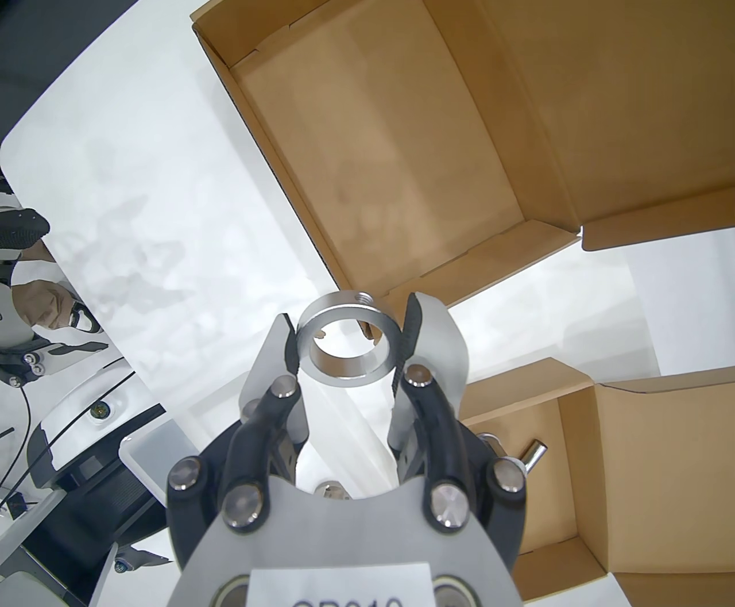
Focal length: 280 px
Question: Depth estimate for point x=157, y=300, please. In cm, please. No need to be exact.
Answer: 34

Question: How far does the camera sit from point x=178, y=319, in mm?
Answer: 344

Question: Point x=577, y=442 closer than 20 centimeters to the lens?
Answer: No

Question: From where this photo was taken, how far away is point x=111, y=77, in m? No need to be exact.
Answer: 0.28

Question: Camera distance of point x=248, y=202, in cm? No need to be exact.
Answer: 31

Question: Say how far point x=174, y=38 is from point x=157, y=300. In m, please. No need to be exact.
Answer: 0.30

